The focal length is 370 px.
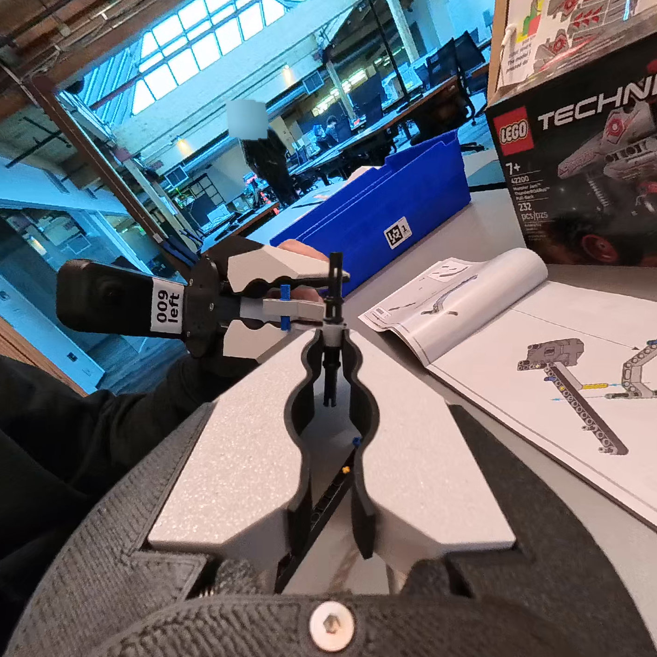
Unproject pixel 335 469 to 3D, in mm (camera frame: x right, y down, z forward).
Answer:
(6, 108, 270)

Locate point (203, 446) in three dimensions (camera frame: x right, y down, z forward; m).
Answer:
(-0.027, 0.026, 0.080)

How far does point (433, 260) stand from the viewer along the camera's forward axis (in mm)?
498

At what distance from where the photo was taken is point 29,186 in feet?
17.300

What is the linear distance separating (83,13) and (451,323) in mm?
5998

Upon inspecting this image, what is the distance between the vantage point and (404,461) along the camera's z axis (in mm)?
76

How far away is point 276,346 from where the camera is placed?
216 mm

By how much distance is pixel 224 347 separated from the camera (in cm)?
25.8

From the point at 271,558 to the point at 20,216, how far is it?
22.116 feet

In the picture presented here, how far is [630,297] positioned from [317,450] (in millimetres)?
250

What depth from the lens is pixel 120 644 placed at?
0.144ft

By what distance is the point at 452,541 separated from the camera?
6.0 cm

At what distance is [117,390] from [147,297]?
449.3 cm

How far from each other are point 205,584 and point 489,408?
22.1cm

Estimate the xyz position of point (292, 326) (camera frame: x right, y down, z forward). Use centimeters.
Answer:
(-1.9, 0.1, 20.3)

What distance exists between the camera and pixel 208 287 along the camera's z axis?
273 mm

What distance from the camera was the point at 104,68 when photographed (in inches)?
202.85
